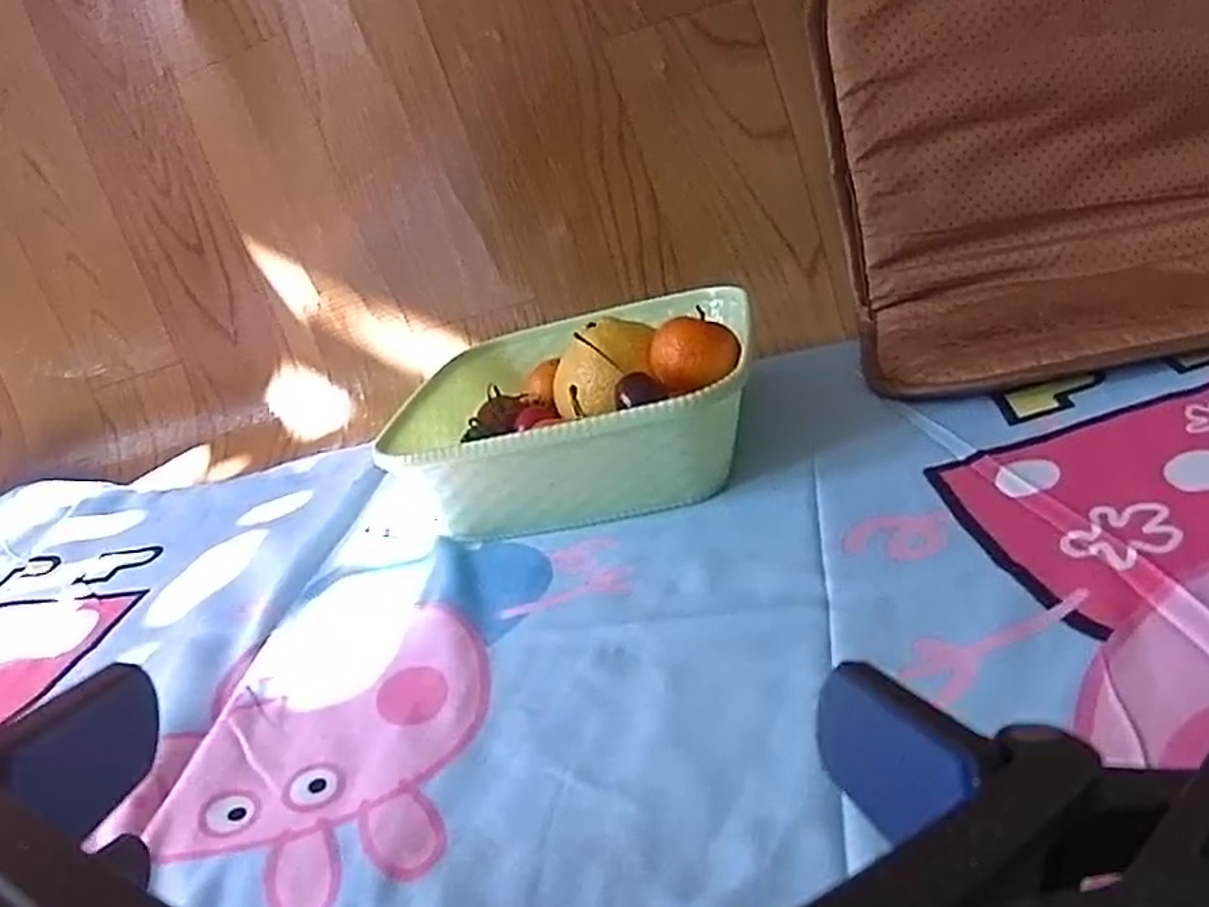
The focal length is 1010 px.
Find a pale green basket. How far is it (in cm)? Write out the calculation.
Location: (653, 458)
Edges: (376, 461), (742, 386)
Size in the image = sqrt((742 - 376)^2 + (461 - 386)^2) = 374 px
Actual size ≈ 16.2 cm
Depth = focal length * actual size / size in the image = 1010 * 16.2 / 374 = 43.7 cm
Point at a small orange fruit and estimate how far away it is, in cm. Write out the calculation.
Location: (691, 354)
Edges: (651, 372), (732, 331)
Size in the image = sqrt((732 - 651)^2 + (372 - 331)^2) = 91 px
Actual size ≈ 4.2 cm
Depth = focal length * actual size / size in the image = 1010 * 4.2 / 91 = 46.6 cm
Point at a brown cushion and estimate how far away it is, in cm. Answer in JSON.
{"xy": [1104, 104], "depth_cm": 47.1}
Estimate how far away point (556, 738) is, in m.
0.319
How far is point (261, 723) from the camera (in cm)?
37.9
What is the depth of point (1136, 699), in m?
0.232
